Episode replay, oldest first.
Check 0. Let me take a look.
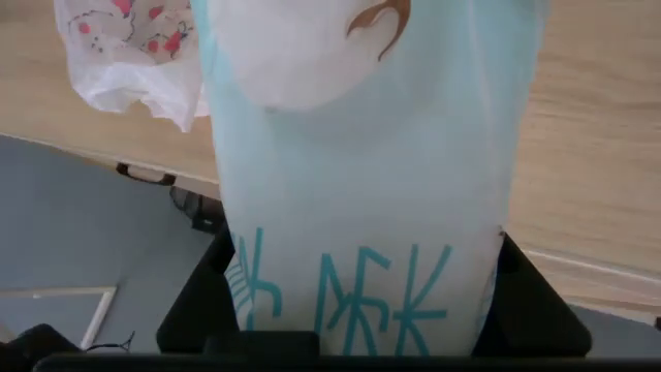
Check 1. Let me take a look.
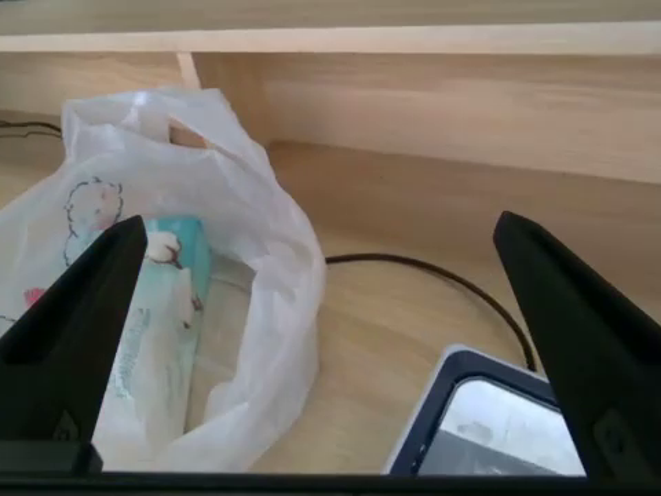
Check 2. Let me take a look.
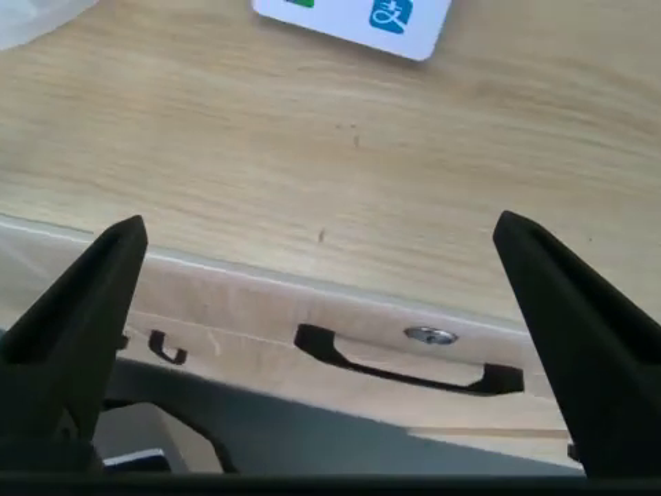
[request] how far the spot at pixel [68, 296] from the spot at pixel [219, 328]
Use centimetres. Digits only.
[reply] 23.9
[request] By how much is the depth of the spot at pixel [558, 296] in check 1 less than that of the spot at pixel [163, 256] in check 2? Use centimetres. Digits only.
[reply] 9.4
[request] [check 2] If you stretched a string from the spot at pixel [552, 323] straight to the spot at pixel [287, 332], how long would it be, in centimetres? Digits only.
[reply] 21.1
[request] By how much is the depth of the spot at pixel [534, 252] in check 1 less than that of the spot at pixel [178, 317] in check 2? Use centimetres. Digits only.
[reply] 20.0
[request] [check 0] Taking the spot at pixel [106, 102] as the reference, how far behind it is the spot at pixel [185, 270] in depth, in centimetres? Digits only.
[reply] 132.2
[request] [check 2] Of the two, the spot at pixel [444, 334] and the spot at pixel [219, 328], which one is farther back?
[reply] spot at pixel [219, 328]
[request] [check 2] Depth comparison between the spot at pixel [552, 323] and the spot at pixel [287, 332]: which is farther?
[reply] spot at pixel [287, 332]
